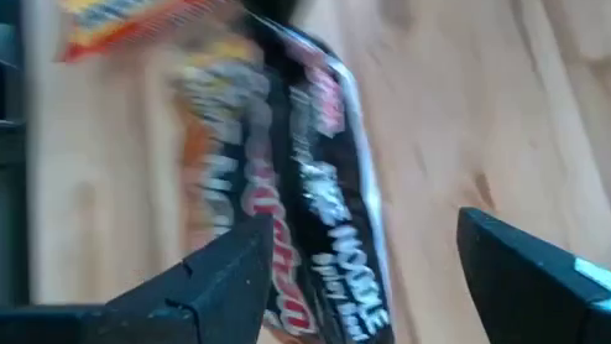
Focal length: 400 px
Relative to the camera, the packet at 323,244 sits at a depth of 11 cm.
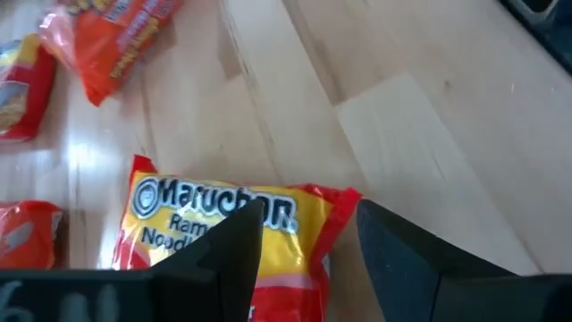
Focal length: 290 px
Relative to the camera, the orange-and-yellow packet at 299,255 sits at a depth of 12 cm.
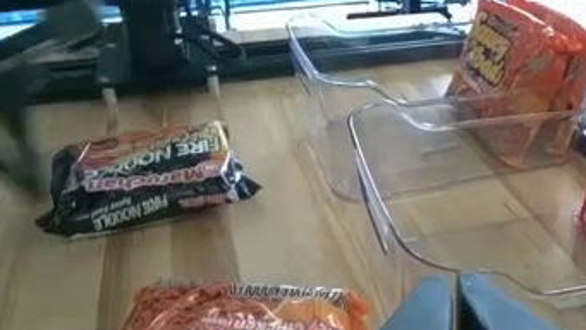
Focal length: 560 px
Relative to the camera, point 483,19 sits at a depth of 52 cm.
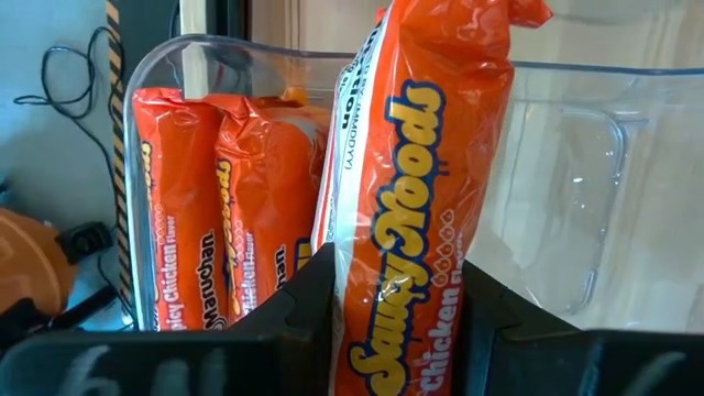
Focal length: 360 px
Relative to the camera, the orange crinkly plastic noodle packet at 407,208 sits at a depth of 7 cm.
